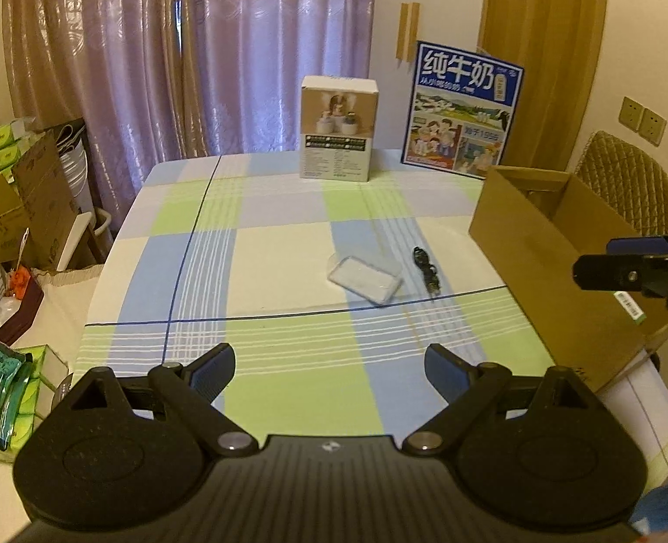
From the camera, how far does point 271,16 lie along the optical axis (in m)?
1.022

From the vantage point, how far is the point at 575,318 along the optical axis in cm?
29.5

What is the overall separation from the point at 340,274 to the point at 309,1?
1269 mm

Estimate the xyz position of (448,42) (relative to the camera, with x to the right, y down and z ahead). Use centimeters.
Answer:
(31.3, -62.7, 68.6)

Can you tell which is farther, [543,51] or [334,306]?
[543,51]

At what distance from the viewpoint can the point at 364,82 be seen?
1.698ft

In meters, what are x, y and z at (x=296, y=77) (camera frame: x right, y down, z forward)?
(-0.166, -0.850, 1.239)

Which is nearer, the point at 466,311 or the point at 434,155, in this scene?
the point at 466,311

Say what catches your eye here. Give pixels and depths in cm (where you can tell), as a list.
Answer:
- blue milk carton [463, 112]: 57.1 cm
- quilted chair [633, 178]
- open cardboard box [550, 270]: 33.2 cm
- clear plastic case [364, 279]
- coiled black cable [426, 270]
- white carton [338, 129]: 53.4 cm

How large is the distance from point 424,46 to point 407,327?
20.39 inches

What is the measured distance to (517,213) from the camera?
14.94 inches

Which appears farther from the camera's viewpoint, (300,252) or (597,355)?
(300,252)

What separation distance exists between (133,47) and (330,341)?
1.312 m

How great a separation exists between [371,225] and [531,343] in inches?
11.62

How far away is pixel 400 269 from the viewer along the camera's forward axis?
0.439 metres

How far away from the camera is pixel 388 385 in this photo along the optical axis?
31.3 cm

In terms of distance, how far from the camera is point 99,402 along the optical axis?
0.236ft

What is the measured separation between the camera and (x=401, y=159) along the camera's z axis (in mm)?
675
